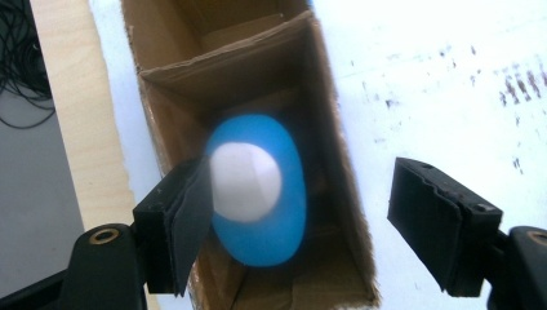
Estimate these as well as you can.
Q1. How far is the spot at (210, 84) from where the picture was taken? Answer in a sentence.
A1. It's roughly 19.4 centimetres from the lens.

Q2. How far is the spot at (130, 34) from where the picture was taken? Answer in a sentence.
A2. It's roughly 15.2 centimetres from the lens.

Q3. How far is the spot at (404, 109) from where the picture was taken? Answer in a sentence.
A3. It's roughly 29.9 centimetres from the lens.

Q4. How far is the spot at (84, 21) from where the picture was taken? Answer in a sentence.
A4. It's roughly 35.0 centimetres from the lens.

